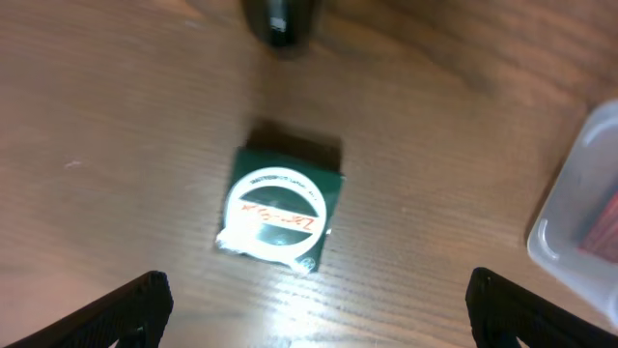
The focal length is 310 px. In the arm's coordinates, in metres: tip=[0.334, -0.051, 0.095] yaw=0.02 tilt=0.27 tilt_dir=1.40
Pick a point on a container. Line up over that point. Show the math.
Container: pixel (584, 188)
Where the gripper would land: (302, 208)
Offset right in the picture: about 0.187 m
Offset up in the picture: about 0.005 m
Picture right, in the arm's axes = (cos(yaw), sin(yaw)) = (cos(0.02), sin(0.02)) = (1.000, 0.020)
Picture up, in the arm's axes = (-sin(yaw), cos(yaw)) = (-0.020, 1.000)
Move = offset right * picture right + offset up * picture up = 0.187 * (1.000, 0.020) + 0.005 * (-0.020, 1.000) = (0.187, 0.009) m
New position = tip + move = (0.334, -0.051) + (0.187, 0.009) = (0.521, -0.042) m
Distance to move = sqrt(0.187^2 + 0.009^2) = 0.187 m
Lined up before moving (within 0.02 m)? 0.187 >= 0.02, so no
